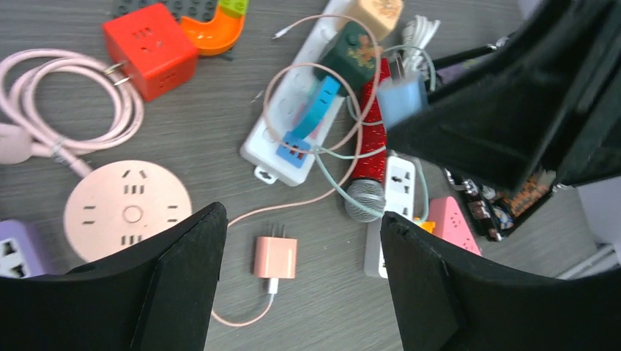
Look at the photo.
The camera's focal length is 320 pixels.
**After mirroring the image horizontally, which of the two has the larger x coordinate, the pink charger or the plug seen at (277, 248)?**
The plug.

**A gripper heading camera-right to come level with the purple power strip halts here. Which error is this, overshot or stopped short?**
Overshot.

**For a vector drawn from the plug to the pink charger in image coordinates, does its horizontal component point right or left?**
Right.

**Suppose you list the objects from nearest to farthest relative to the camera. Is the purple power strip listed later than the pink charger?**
No.

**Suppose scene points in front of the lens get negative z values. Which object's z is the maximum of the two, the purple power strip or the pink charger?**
The purple power strip.

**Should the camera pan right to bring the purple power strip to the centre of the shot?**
No.

